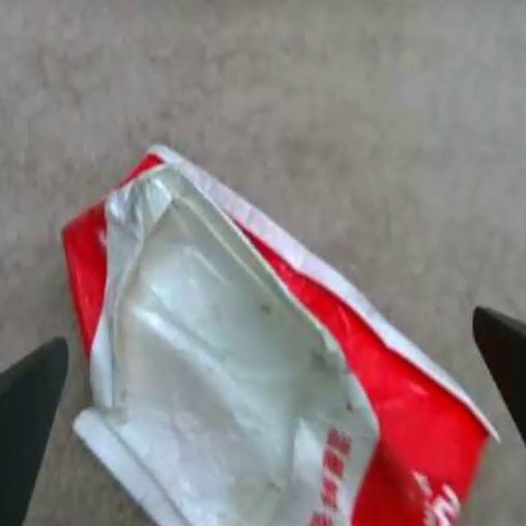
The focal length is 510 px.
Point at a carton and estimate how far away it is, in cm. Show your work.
Location: (273, 399)
Opposite edges: (134, 498), (359, 293)
Apparent span = √((359 - 134)² + (498 - 293)²) = 304 px
Real span ≈ 10.4 cm
Distance from the camera = focal length · real span / apparent span = 510 · 10.4 / 304 = 17.4 cm
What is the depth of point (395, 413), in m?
0.182
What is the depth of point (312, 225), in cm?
23.8
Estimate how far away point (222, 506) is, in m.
0.161
